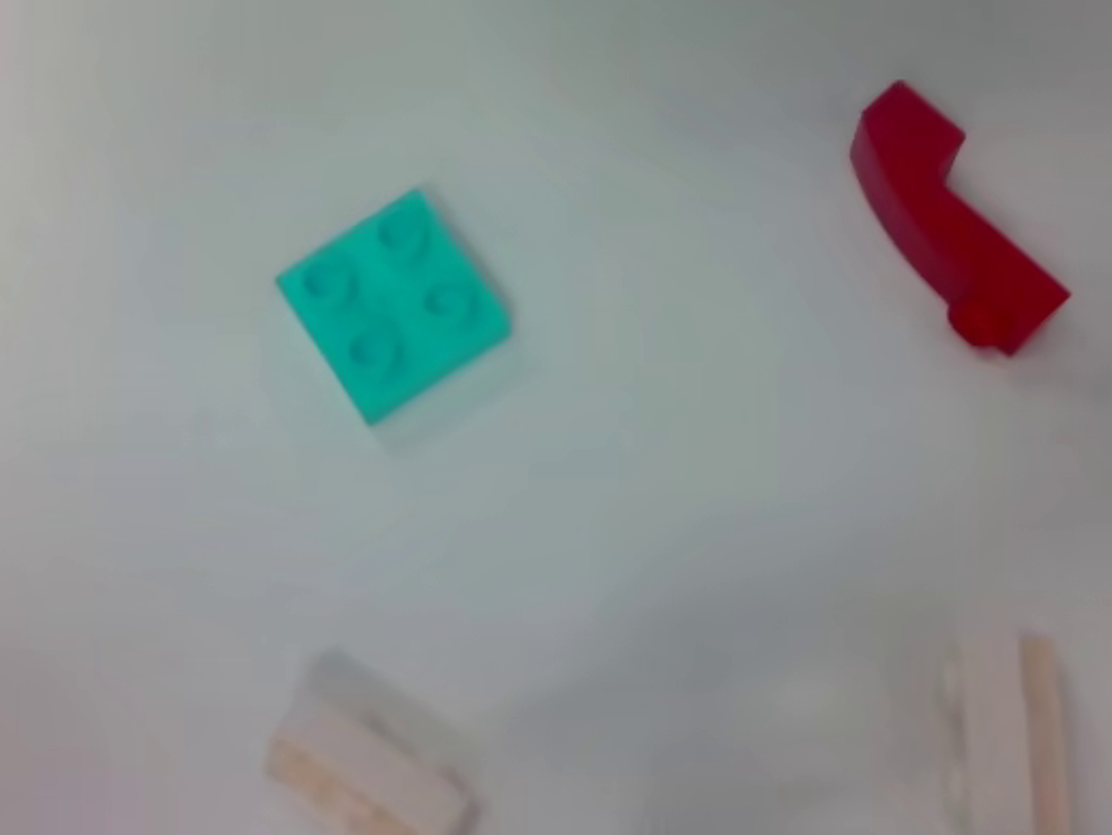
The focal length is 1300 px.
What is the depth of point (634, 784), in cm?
20.6
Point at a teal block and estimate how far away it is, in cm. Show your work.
Location: (396, 303)
Opposite edges: (347, 230), (444, 377)
Span in the image = sqrt((444 - 347)**2 + (377 - 230)**2) = 176 px
Real span ~ 3.3 cm
Distance = focal length * real span / span in the image = 1300 * 3.3 / 176 = 24.4 cm
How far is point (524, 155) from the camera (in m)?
0.25
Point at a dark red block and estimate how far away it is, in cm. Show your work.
Location: (1001, 297)
Opposite edges: (873, 103), (1027, 336)
Span in the image = sqrt((1027 - 873)**2 + (336 - 103)**2) = 279 px
Real span ~ 4.7 cm
Distance = focal length * real span / span in the image = 1300 * 4.7 / 279 = 21.9 cm
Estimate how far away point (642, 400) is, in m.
0.23
